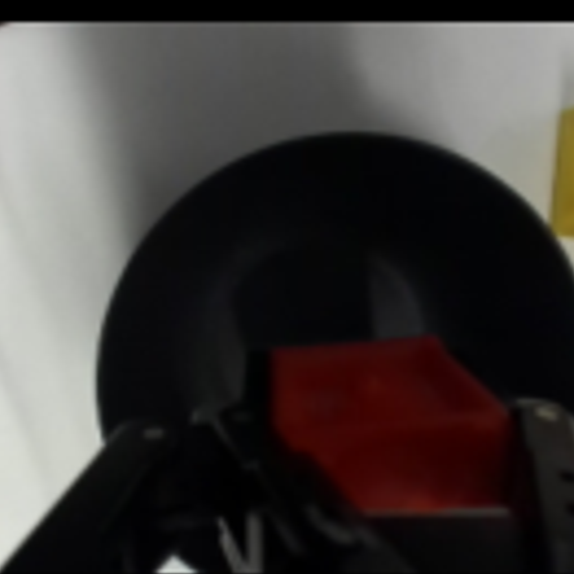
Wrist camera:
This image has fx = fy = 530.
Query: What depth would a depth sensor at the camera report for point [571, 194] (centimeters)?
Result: around 23.7cm
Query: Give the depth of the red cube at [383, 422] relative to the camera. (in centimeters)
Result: around 11.2cm
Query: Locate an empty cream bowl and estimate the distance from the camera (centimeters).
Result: This image doesn't seem to have an empty cream bowl in it.
